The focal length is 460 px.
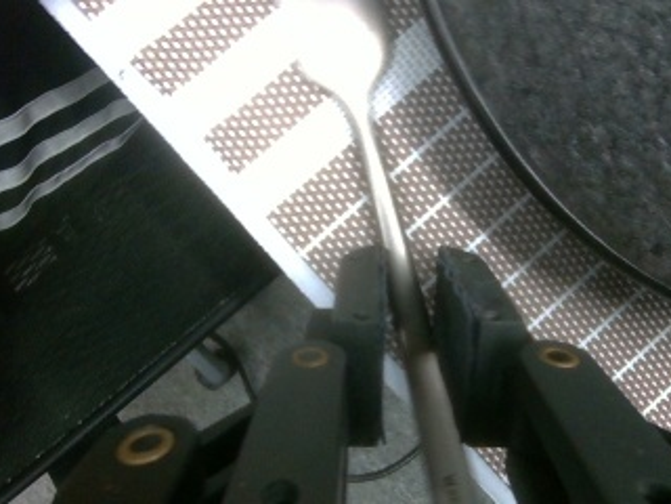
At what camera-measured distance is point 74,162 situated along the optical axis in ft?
0.745

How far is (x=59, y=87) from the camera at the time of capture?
19.9cm

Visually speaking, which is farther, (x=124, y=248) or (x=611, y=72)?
(x=124, y=248)

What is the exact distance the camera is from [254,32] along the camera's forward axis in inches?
4.08

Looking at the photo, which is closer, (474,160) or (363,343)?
(363,343)

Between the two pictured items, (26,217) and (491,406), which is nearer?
(491,406)

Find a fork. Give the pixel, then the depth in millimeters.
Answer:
(386, 198), 106 millimeters

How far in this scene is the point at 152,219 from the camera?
0.829 ft

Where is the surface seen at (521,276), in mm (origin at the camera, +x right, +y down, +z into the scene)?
(46, 6, 110)

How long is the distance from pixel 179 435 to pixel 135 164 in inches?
8.60

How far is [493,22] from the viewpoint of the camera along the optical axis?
8.6 centimetres

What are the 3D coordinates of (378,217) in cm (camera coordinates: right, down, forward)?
(1.0, -0.8, 10.7)

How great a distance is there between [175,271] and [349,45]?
0.186 meters

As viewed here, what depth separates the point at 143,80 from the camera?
105 millimetres

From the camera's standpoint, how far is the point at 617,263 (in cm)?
8.6

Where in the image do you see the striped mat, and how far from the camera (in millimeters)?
(344, 198), 109 millimeters

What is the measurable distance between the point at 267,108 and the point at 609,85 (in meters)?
0.075

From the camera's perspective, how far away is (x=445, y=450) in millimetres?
72

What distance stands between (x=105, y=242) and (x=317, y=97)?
0.625ft
